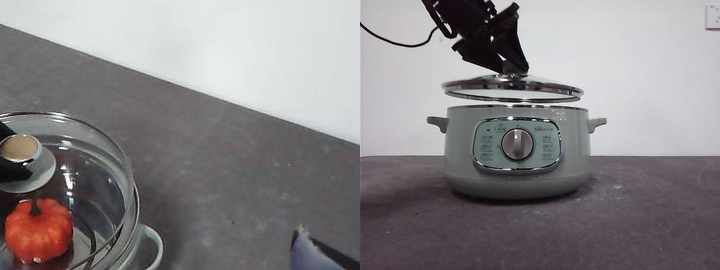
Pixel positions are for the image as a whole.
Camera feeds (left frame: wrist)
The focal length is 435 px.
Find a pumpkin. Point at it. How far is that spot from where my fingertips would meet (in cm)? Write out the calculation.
Where the fingertips would meet: pixel (139, 241), depth ~ 13.4 cm
Pumpkin: pixel (40, 228), depth ~ 51.6 cm
Ahead = object depth - fingertip depth = 51.6 - 13.4 = 38.2 cm
Right of the fingertips ~ -11.7 cm
Down from the fingertips ~ 5.9 cm
Distance = sqrt(ahead**2 + right**2 + down**2) = sqrt(38.2**2 + (-11.7)**2 + 5.9**2) = 40.4 cm
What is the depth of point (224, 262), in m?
0.617
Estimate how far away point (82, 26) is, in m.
0.946
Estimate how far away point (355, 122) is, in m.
0.787
